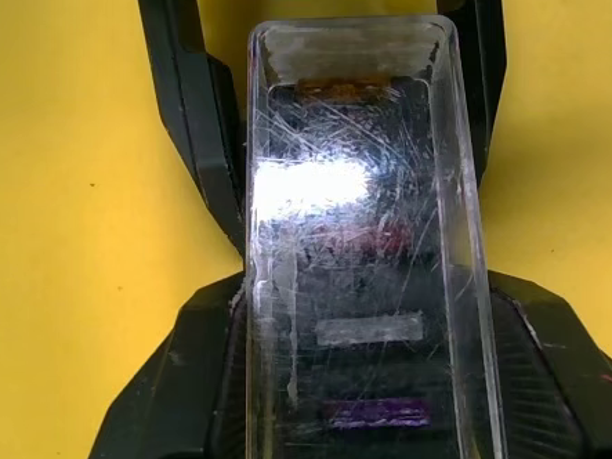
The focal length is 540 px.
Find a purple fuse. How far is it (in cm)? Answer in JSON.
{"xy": [376, 414], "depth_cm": 8.5}
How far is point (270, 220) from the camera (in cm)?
9.3
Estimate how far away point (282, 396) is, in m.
0.09
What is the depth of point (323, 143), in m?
0.10
